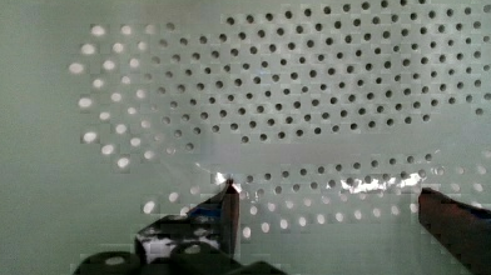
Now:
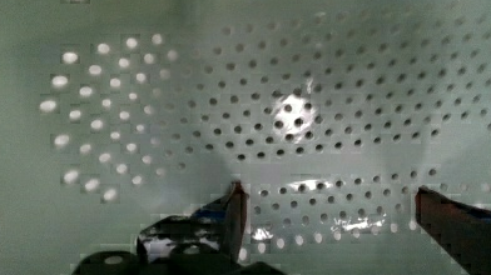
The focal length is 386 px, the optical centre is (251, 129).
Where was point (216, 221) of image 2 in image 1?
on the gripper
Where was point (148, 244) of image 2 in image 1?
on the gripper
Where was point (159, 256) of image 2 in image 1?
on the gripper
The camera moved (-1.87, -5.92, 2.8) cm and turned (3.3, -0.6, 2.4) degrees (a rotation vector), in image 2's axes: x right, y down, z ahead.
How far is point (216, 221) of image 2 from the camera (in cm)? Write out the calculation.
Match in image 1: it moves with the camera, so can't triangulate
Depth by eye: about 12.2 cm
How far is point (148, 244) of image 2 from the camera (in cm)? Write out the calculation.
Match in image 1: it moves with the camera, so can't triangulate
Depth by eye: about 10.8 cm
